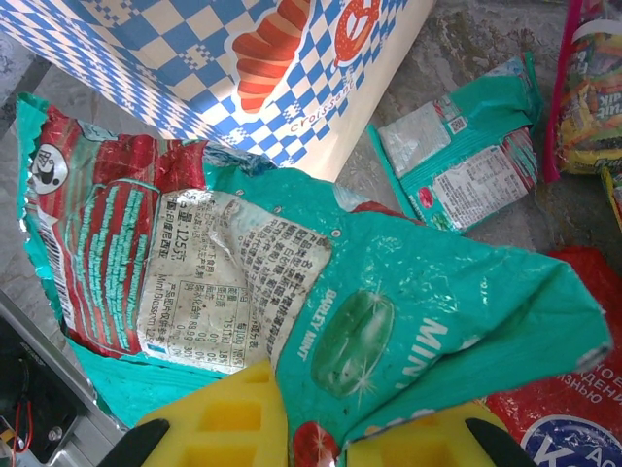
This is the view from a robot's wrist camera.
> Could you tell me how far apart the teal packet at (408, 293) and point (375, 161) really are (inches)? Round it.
13 in
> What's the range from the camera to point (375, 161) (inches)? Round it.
15 in
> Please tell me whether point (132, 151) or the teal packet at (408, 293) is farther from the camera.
Point (132, 151)
